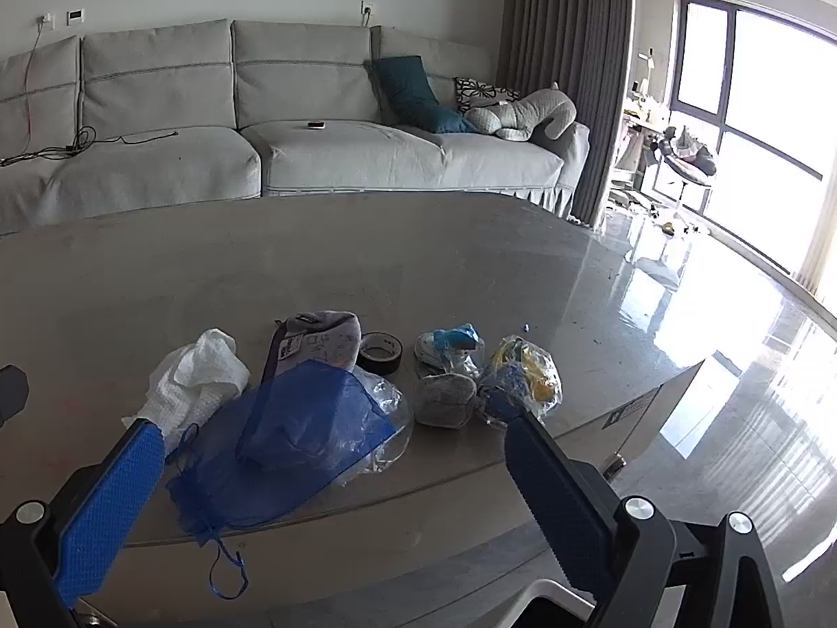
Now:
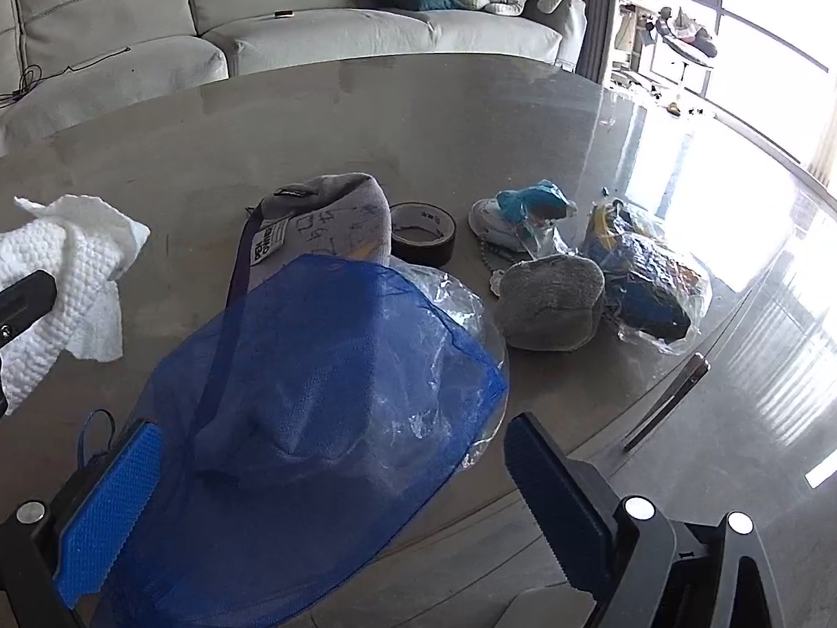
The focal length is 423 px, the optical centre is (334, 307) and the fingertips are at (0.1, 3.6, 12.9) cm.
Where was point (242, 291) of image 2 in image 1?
[272, 375]
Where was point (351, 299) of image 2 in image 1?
[329, 385]
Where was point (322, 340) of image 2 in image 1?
[313, 401]
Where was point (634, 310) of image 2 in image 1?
[493, 408]
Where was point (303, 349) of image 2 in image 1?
[305, 403]
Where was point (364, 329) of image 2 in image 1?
[334, 399]
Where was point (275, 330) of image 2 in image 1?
[289, 396]
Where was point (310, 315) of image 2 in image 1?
[310, 389]
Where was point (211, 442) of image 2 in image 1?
[254, 440]
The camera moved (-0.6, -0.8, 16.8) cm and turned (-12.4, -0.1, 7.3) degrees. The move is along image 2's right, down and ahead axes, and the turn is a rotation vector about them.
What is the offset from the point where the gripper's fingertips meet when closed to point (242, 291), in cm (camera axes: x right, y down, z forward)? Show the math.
Match in image 1: (272, 375)
Lens distortion: small
Without the rotation = (272, 375) rotated by (12.4, 0.1, -7.3) degrees = (277, 290)
Shift in x = 277 − 242 = 35 px
Pixels from centre = 277 − 334 = -57 px
Depth = (focal length × move right − pixels from centre × move ahead) ÷ shift = (423 × (-0.6) − (-57) × 16.8) ÷ 35 = (-253.8 − (-957.6)) ÷ 35 = 703.8 ÷ 35 = 20.1 cm
Right of the camera = (x − centre x) × depth ÷ focal length = (242 − 334) × 20.1 ÷ 423 = -4.4 cm
Down from the camera = (y − centre y) × depth ÷ focal length = (291 − 307) × 20.1 ÷ 423 = -0.8 cm
Offset = (right, down, depth) − fingertips = (-4.4, -0.8, 20.1) − (0.1, 3.6, 12.9) = (-4.5, -4.4, 7.2) cm
Between the fingers? no
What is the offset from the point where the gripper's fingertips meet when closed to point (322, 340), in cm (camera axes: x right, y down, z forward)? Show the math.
Match in image 1: (313, 401)
Lens distortion: too large to triangulate
Depth ≈ 12.2 cm
Right of the camera = (x − centre x) × depth ÷ focal length = (322 − 334) × 12.2 ÷ 423 = -0.3 cm
Down from the camera = (y − centre y) × depth ÷ focal length = (340 − 307) × 12.2 ÷ 423 = 1.0 cm
Offset = (right, down, depth) − fingertips = (-0.3, 1.0, 12.2) − (0.1, 3.6, 12.9) = (-0.4, -2.6, -0.7) cm
Between the fingers? no
